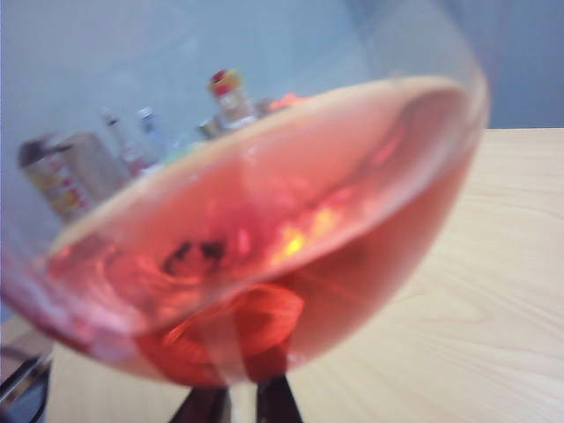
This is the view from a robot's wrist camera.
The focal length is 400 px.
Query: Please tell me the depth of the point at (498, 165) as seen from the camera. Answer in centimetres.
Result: 58 centimetres
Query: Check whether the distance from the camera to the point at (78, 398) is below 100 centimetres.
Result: yes
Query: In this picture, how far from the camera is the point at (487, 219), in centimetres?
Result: 48 centimetres
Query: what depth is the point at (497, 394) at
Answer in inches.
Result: 12 inches
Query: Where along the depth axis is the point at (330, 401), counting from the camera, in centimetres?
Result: 35 centimetres
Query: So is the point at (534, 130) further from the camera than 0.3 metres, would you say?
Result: yes
